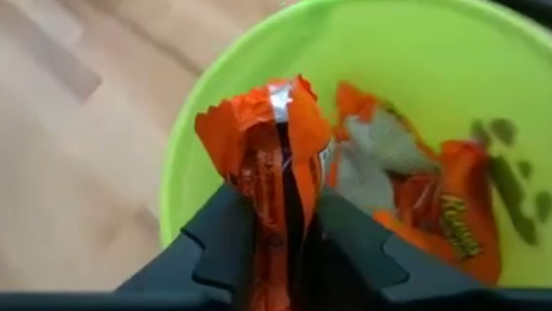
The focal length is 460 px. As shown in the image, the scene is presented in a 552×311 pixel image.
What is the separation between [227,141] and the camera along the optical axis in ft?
0.288

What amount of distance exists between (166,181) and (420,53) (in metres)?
0.115

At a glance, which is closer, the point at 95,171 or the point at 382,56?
the point at 382,56

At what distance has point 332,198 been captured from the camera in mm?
91

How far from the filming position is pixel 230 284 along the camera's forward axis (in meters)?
0.062

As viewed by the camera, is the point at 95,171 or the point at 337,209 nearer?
the point at 337,209

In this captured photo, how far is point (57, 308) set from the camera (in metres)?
0.035

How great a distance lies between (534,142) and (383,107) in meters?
0.061

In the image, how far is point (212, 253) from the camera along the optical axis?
0.225 feet

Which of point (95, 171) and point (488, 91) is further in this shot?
point (95, 171)

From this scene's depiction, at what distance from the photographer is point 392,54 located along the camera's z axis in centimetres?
19.7

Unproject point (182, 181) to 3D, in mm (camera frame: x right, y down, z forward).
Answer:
(-36, 10, 173)

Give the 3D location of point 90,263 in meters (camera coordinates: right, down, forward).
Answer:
(-0.120, 0.070, 0.293)

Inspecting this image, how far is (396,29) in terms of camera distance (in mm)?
183

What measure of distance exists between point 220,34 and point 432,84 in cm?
16.8

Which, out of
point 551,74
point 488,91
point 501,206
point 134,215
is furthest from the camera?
point 134,215

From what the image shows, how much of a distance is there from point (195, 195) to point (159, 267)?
0.115 meters

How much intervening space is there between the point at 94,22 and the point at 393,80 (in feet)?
0.857

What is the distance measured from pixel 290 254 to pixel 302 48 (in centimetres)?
12.2

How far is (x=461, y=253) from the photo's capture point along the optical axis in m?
0.218

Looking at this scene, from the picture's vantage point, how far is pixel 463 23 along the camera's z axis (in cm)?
16.7

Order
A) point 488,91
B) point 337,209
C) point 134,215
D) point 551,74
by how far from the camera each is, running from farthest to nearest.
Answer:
point 134,215, point 488,91, point 551,74, point 337,209

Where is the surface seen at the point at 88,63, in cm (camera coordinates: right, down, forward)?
(-14.7, -7.2, 34.7)
